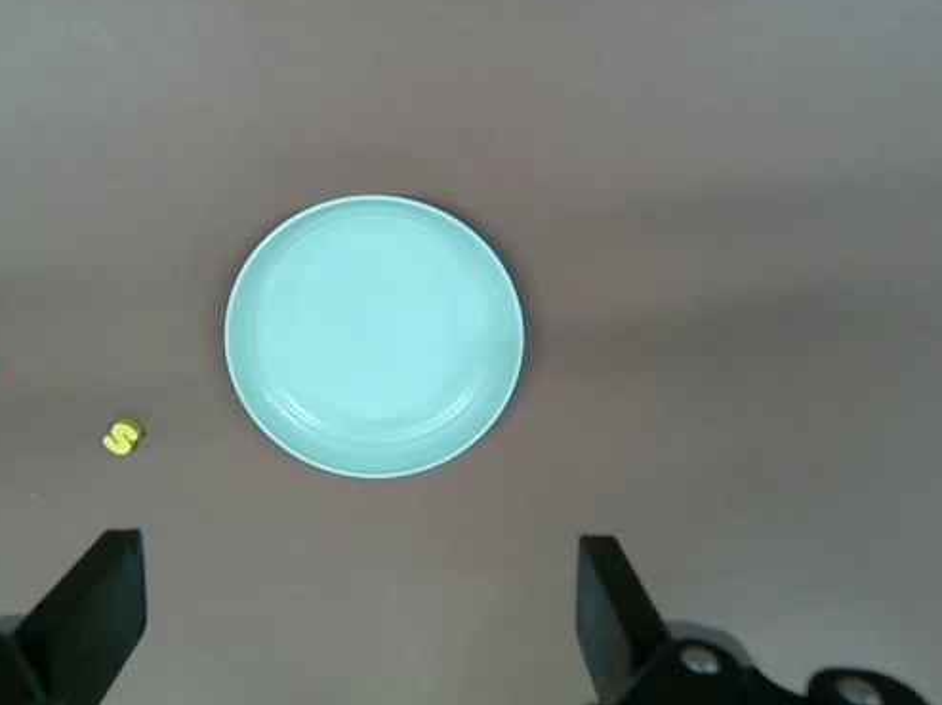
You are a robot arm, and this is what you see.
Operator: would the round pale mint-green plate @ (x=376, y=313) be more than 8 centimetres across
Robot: Yes.
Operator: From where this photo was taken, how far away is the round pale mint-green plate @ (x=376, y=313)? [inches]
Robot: 20 inches.
